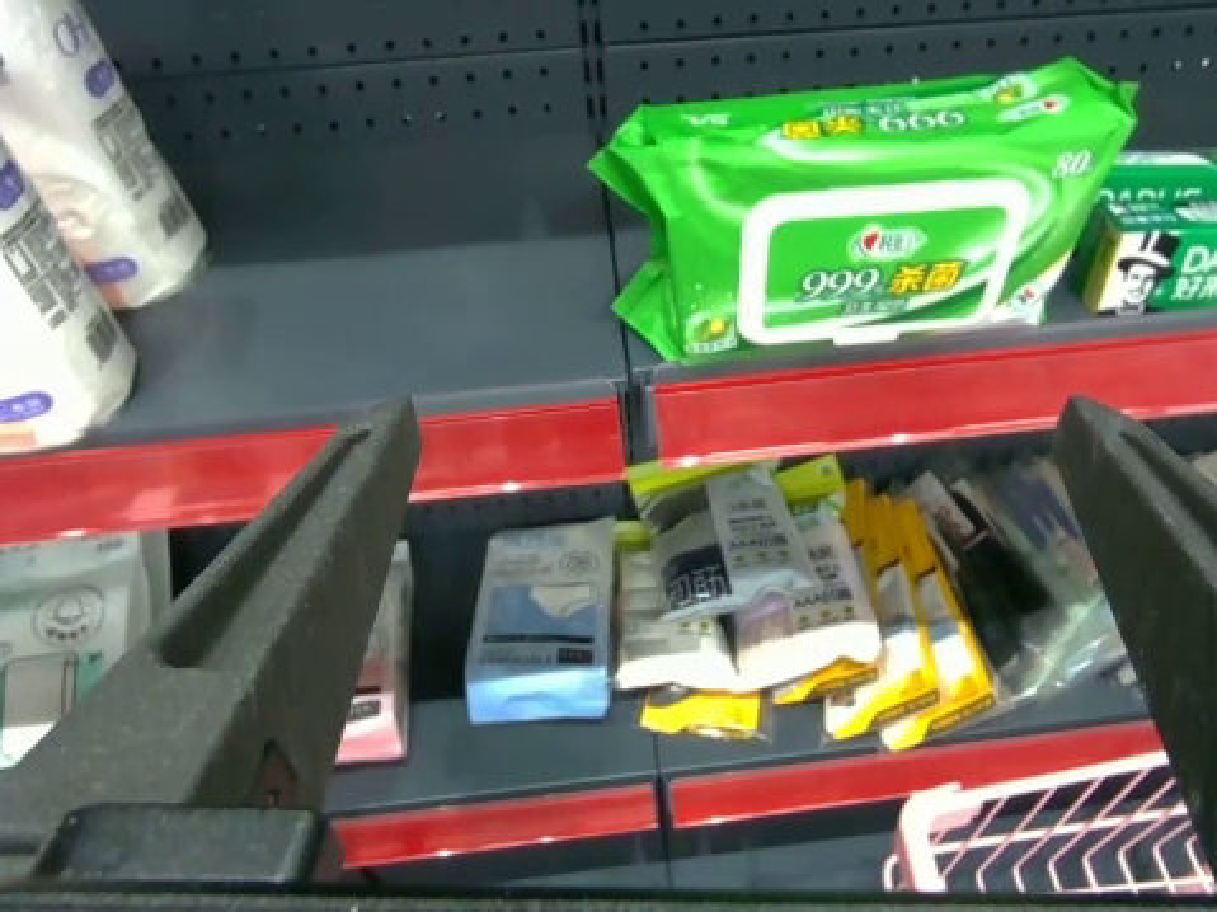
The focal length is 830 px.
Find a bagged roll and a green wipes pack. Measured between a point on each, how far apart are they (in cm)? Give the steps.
Bagged roll: at (29, 52), depth ≈ 35.8 cm
Green wipes pack: at (865, 212), depth ≈ 32.6 cm
Offset across the image ≈ 36.7 cm
Depth offset = 35.8 - 32.6 = 3.2 cm
Distance = sqrt(offset across the image^2 + depth offset^2) = sqrt(36.7^2 + 3.2^2) = 36.8 cm
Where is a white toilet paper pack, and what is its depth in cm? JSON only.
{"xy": [24, 618], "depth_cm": 67.7}
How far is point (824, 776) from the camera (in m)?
0.754
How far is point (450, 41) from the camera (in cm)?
53.9
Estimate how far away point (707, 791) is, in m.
0.731
